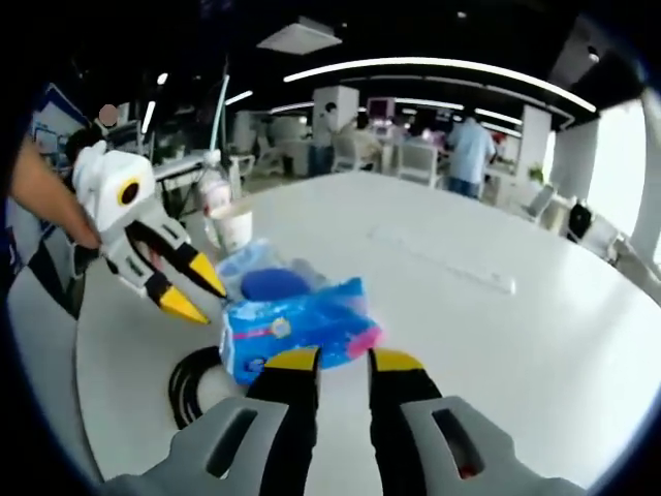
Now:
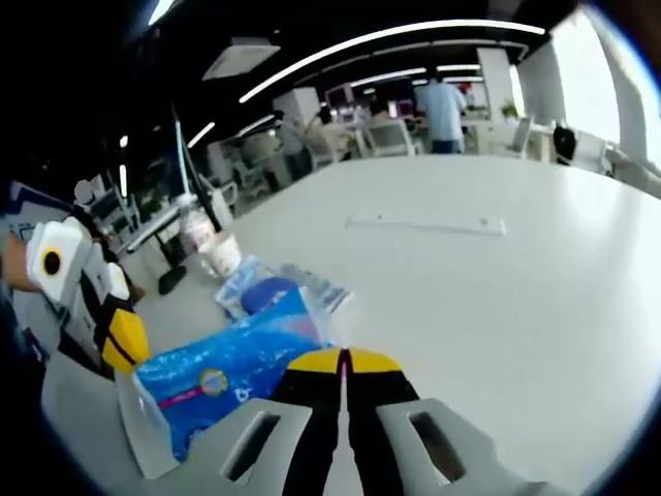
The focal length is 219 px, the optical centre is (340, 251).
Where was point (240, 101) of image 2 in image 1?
[284, 80]
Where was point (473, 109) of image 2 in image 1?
[501, 160]
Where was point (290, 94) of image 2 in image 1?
[334, 89]
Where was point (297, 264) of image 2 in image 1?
[311, 262]
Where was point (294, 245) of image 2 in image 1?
[308, 240]
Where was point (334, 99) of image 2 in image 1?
[374, 108]
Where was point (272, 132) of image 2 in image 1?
[303, 120]
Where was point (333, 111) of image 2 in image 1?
[369, 119]
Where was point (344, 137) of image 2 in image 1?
[371, 148]
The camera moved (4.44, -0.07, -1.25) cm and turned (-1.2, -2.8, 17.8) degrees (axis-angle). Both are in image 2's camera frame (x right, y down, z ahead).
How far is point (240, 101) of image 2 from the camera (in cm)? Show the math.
Same point in image 1: (284, 80)
Lens distortion: too large to triangulate
Estimated depth ≈ 402.4 cm
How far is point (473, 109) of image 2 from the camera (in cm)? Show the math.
Same point in image 1: (501, 160)
Lens distortion: too large to triangulate
Estimated depth ≈ 365.8 cm
